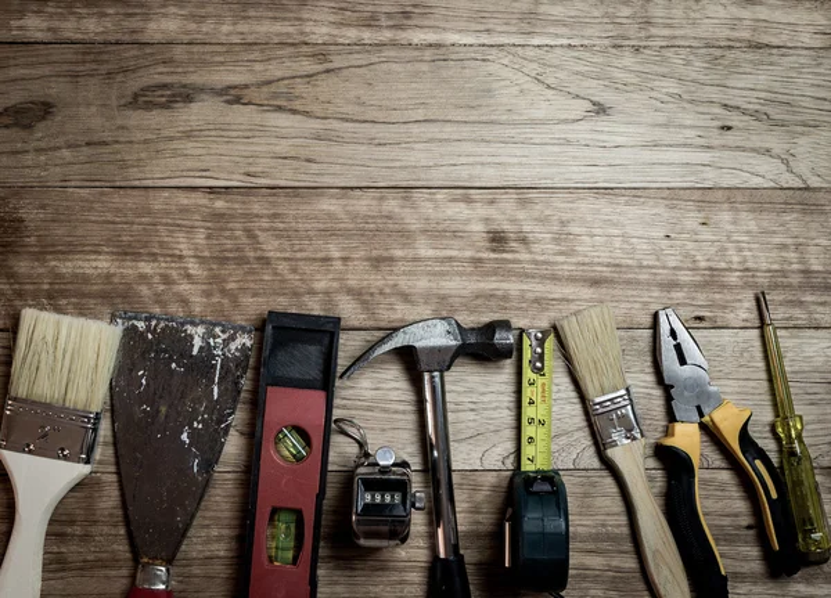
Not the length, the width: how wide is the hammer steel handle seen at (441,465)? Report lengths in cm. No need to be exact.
1 cm
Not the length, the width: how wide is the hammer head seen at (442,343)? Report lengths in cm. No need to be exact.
3 cm
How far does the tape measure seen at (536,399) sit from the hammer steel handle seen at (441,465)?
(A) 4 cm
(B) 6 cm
B
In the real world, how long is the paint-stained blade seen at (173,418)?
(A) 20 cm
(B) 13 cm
B
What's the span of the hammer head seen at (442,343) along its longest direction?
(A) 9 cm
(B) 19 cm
A
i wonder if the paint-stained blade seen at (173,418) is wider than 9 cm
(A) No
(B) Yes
A
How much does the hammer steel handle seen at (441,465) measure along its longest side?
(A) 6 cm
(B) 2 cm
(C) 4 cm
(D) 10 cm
D
